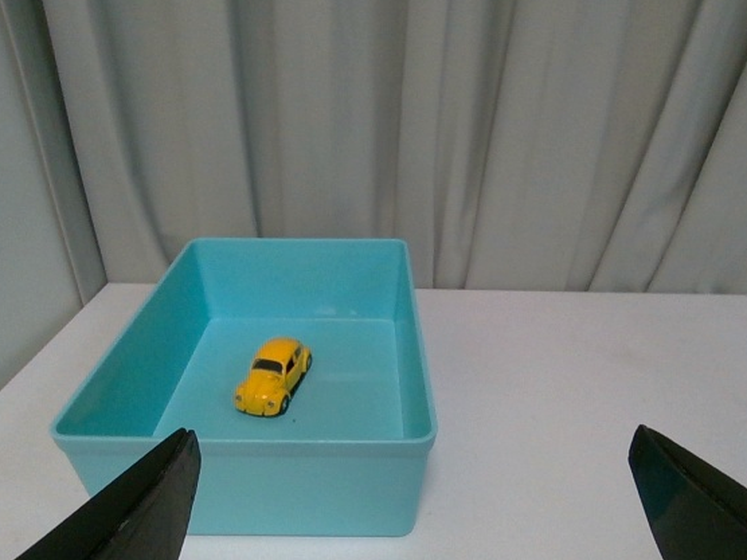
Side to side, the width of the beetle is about 0.042 m.
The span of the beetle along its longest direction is 0.079 m.
